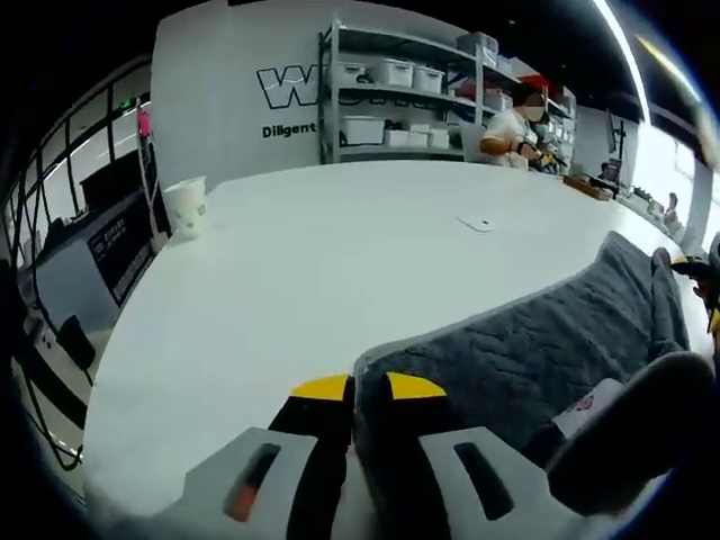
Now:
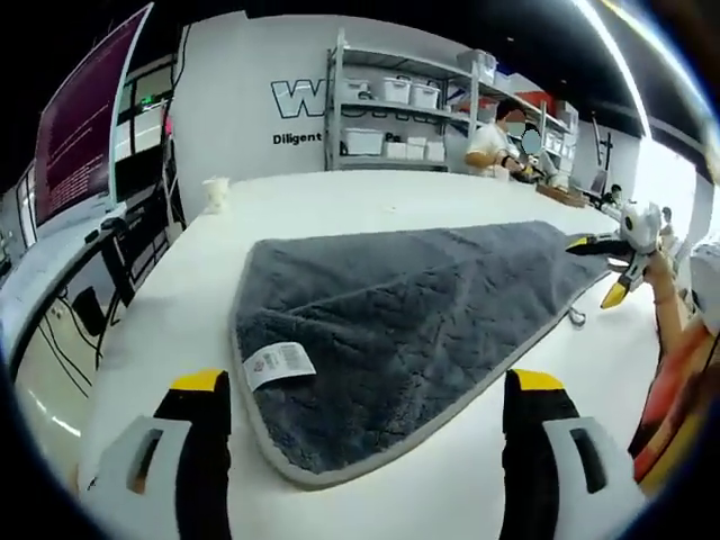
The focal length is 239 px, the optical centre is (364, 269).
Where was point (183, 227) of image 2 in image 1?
[168, 238]
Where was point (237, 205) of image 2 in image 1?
[224, 221]
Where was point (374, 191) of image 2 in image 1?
[429, 192]
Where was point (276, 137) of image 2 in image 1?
[265, 130]
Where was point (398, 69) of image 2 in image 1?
[396, 52]
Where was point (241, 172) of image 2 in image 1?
[228, 169]
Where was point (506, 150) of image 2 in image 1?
[524, 136]
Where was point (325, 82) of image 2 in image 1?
[318, 68]
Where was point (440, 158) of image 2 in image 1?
[445, 145]
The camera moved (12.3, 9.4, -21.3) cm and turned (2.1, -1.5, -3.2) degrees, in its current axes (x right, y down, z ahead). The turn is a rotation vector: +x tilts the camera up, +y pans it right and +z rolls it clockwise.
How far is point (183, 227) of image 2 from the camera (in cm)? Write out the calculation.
In image 1: (168, 238)
Lens distortion: too large to triangulate
Estimated depth ≈ 204.5 cm
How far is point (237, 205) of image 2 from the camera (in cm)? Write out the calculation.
In image 1: (224, 221)
Lens distortion: too large to triangulate
Estimated depth ≈ 56.7 cm
